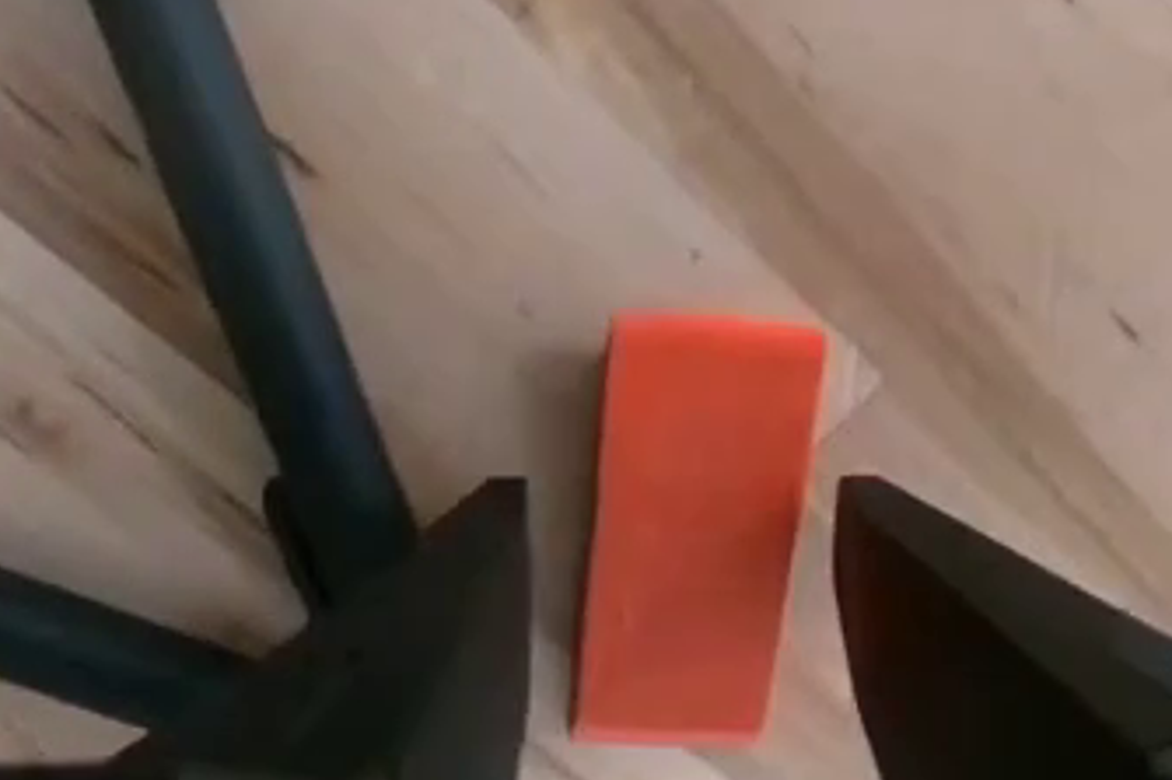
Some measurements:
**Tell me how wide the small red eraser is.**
Approx. 2.0 cm.

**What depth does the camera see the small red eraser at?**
Approx. 10.9 cm.

